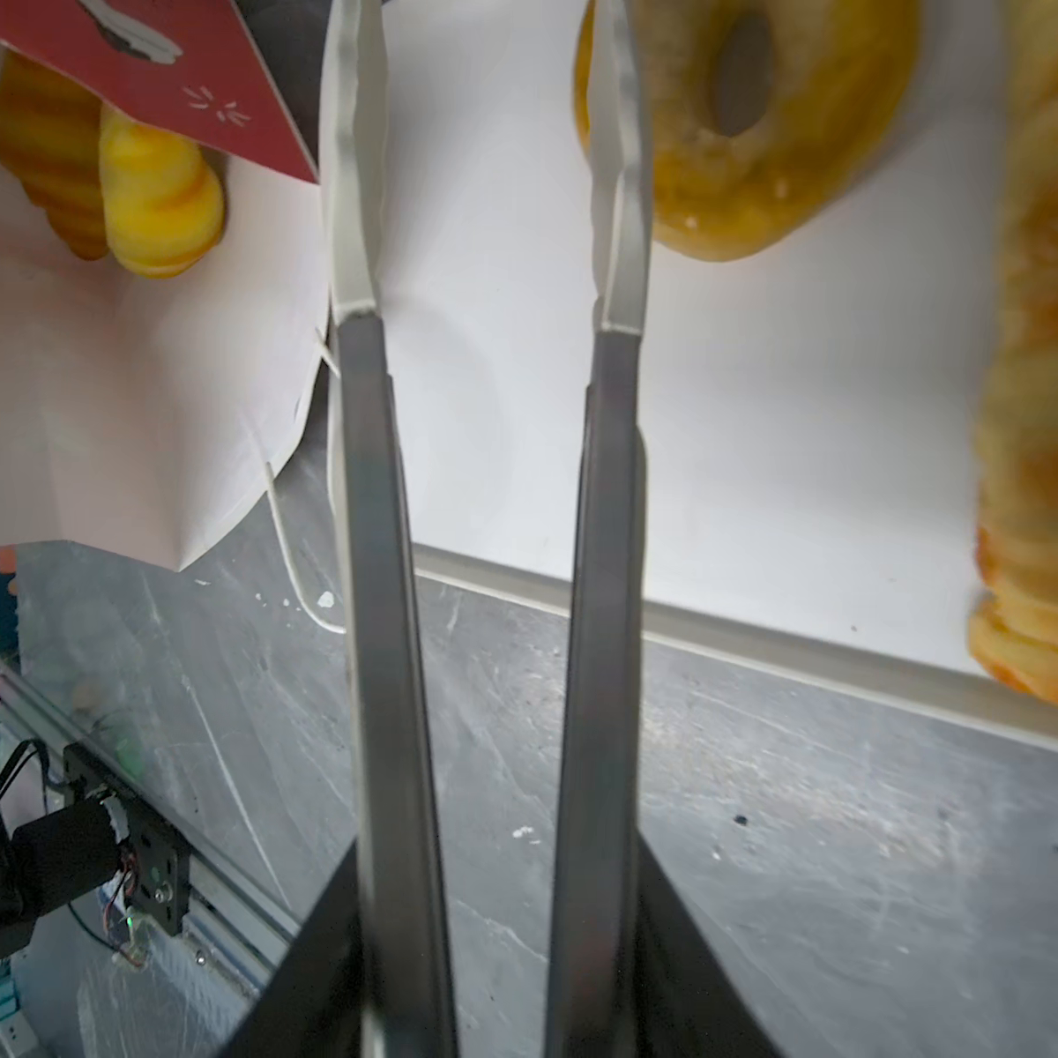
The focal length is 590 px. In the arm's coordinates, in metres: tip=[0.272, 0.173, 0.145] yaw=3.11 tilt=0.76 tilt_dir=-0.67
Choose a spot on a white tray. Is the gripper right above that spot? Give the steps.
White tray: at (817, 350)
Where the gripper would land: (725, 656)
Offset right in the picture: about 0.026 m
Offset up in the picture: about 0.091 m
Picture right, in the arm's axes = (cos(yaw), sin(yaw)) = (cos(3.11), sin(3.11)) = (-1.000, 0.032)
Picture up, in the arm's axes = (-sin(yaw), cos(yaw)) = (-0.032, -1.000)
Move = offset right * picture right + offset up * picture up = 0.026 * (-1.000, 0.032) + 0.091 * (-0.032, -1.000) = (-0.029, -0.090) m
Goal = tip + move = (0.272, 0.173) + (-0.029, -0.090) = (0.243, 0.083) m
Distance to move = sqrt((-0.029)^2 + (-0.090)^2) = 0.095 m
Lined up (within 0.02 m)? 0.095 >= 0.02, so no
